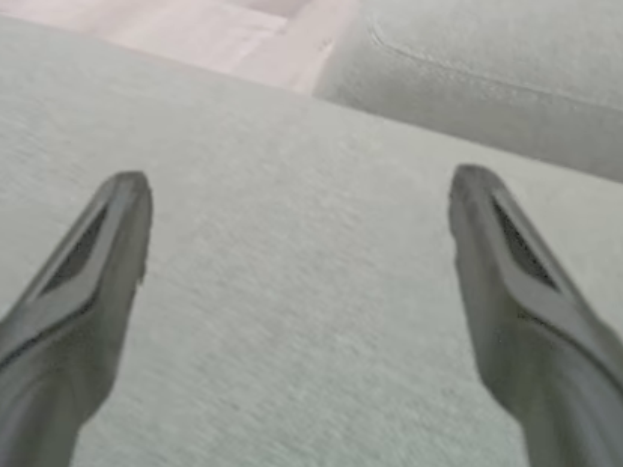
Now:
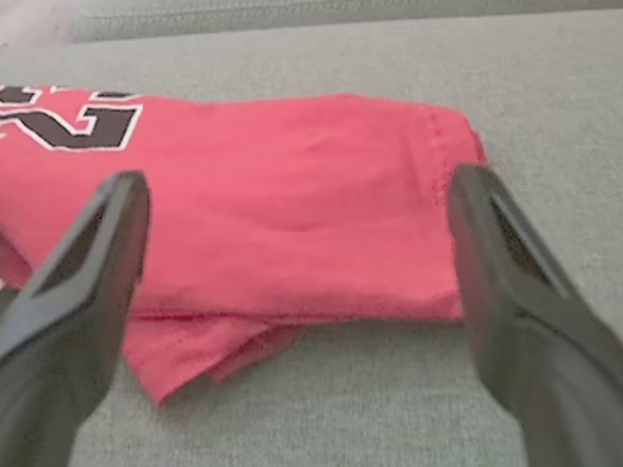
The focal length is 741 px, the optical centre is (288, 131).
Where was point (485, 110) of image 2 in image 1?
out of view
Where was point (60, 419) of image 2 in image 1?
on the gripper
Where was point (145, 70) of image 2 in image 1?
hidden
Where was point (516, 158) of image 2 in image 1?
out of view
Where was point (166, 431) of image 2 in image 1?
out of view
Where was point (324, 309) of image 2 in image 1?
out of view
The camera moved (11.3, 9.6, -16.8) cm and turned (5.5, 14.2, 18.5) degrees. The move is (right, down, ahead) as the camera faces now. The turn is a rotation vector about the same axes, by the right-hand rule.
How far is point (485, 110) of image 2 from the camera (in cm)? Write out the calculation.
In image 1: out of view, so can't triangulate
Estimated depth ≈ 34.6 cm
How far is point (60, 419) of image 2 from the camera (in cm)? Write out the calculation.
In image 1: it moves with the camera, so can't triangulate
Estimated depth ≈ 7.7 cm
